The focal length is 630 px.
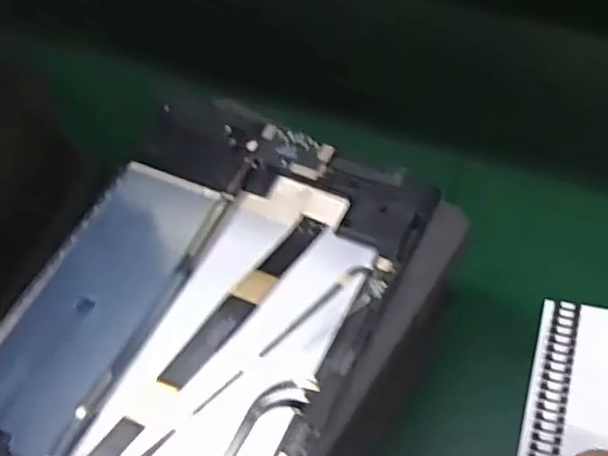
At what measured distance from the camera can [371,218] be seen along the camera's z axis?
296 mm

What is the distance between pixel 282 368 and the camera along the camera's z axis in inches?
10.64

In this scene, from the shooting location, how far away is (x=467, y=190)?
50.8cm

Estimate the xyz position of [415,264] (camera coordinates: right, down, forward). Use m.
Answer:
(0.052, 0.017, 0.286)

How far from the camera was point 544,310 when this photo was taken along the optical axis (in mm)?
422

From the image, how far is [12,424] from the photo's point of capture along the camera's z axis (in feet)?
0.923

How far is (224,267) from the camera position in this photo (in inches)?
11.76

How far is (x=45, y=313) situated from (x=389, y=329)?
151mm

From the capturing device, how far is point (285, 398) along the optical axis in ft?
0.862

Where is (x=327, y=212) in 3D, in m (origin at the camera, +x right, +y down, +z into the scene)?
(0.014, -0.006, 0.308)

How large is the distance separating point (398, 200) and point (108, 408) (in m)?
0.151

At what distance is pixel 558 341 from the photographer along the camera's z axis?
0.405 m

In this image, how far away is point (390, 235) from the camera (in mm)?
291

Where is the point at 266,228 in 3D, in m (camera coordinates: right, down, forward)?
(-0.014, 0.002, 0.308)

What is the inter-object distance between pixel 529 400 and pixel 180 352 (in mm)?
232
